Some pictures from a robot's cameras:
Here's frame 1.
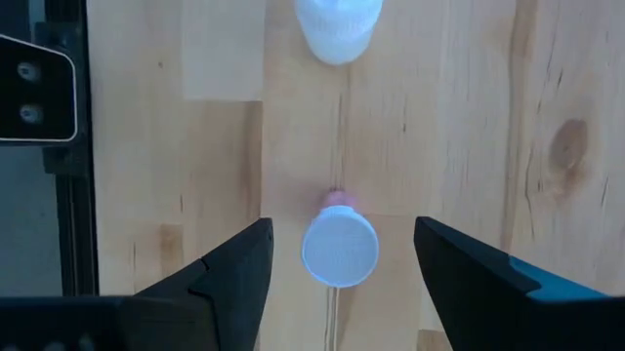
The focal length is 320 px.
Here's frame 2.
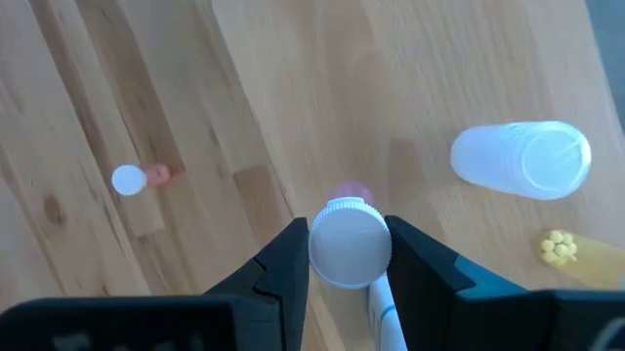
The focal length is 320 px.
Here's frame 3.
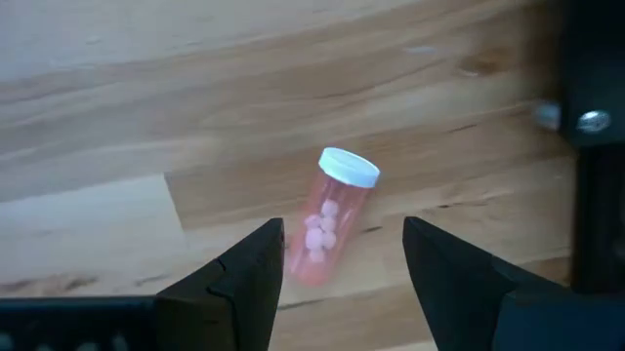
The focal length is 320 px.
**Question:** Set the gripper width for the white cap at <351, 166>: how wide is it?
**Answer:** ~0.6 in.

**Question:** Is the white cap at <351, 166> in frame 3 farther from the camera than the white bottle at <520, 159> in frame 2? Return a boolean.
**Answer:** True

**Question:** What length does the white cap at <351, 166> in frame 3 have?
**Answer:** ~1.2 in.

